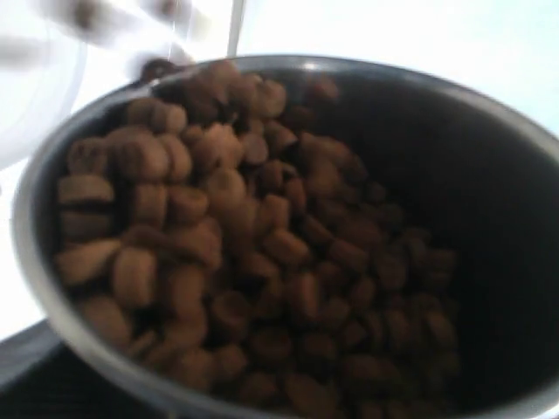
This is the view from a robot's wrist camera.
- How far apart are point (545,41) and point (293,42) in real space, point to point?
- ~24.2 centimetres.
- Depth-wise, which is further back, point (293,42) or point (58,49)?
- Point (293,42).
- Report the point-to-point distance between point (541,77) and point (176,56).
- ~34.0 centimetres.
- How far apart are point (58,49) and point (37,68) in real space, point to point?
- ~2.1 centimetres.
- Point (37,68) is how far from the camera?
- ~28.6 centimetres.
- Which object has the greater depth, point (58,59) or point (176,56)?
- Point (176,56).
